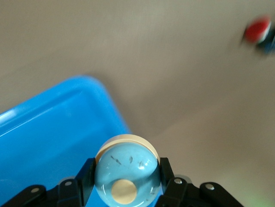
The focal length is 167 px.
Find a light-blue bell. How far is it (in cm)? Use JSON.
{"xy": [127, 173], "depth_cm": 12.7}
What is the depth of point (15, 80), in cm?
22.0
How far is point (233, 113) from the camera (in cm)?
33.7
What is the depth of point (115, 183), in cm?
12.5
